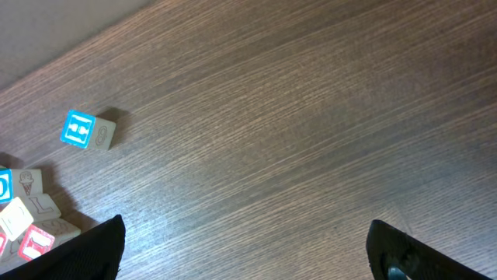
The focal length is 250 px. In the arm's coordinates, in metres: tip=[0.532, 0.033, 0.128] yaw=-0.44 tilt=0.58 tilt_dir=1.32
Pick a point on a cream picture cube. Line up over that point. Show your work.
Cream picture cube: at (43, 210)
Going straight down, the gripper lands at: (265, 199)
Offset right in the image ≈ -0.213 m
Offset up in the image ≈ -0.013 m
Image right, in the arm's axes = (cos(yaw), sin(yaw)) = (cos(-0.44), sin(-0.44)) = (0.905, -0.426)
Image up, in the arm's axes = (-sin(yaw), cos(yaw)) = (0.426, 0.905)
Move = offset right × image right + offset up × image up = -0.213 × (0.905, -0.426) + (-0.013) × (0.426, 0.905) = (-0.198, 0.079) m
New position = tip + move = (0.532, 0.033) + (-0.198, 0.079) = (0.334, 0.112) m
Distance to move = √((-0.198)² + 0.079²) = 0.213 m
Lined up to begin with (within 0.02 m)? 0.213 ≥ 0.02, so no
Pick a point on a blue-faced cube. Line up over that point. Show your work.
Blue-faced cube: at (88, 131)
Going straight down, the gripper lands at: (265, 199)
Offset right in the image ≈ -0.158 m
Offset up in the image ≈ 0.061 m
Image right, in the arm's axes = (cos(yaw), sin(yaw)) = (cos(-0.44), sin(-0.44)) = (0.905, -0.426)
Image up, in the arm's axes = (-sin(yaw), cos(yaw)) = (0.426, 0.905)
Move = offset right × image right + offset up × image up = -0.158 × (0.905, -0.426) + 0.061 × (0.426, 0.905) = (-0.117, 0.123) m
New position = tip + move = (0.532, 0.033) + (-0.117, 0.123) = (0.415, 0.156) m
Distance to move = √((-0.117)² + 0.123²) = 0.170 m
Lined up to begin with (within 0.02 m)? 0.170 ≥ 0.02, so no
